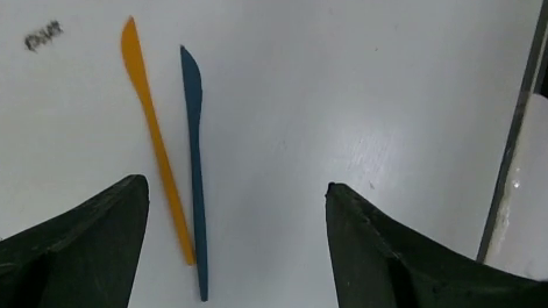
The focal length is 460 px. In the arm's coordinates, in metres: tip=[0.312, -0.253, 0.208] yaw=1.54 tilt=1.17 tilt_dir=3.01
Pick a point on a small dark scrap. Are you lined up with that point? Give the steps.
Small dark scrap: at (45, 34)
Going straight down, the gripper lands at: (186, 230)
Error right in the picture ≈ -0.109 m
Error up in the picture ≈ 0.136 m
Picture right, in the arm's axes = (cos(yaw), sin(yaw)) = (cos(1.54), sin(1.54)) = (0.031, 1.000)
Picture up, in the arm's axes = (-sin(yaw), cos(yaw)) = (-1.000, 0.031)
Move = error right × picture right + error up × picture up = -0.109 × (0.031, 1.000) + 0.136 × (-1.000, 0.031) = (-0.139, -0.105) m
New position = tip + move = (0.312, -0.253) + (-0.139, -0.105) = (0.173, -0.358) m
Length of the move = √((-0.139)² + (-0.105)²) = 0.174 m
Lined up (within 0.02 m)? 0.174 ≥ 0.02, so no
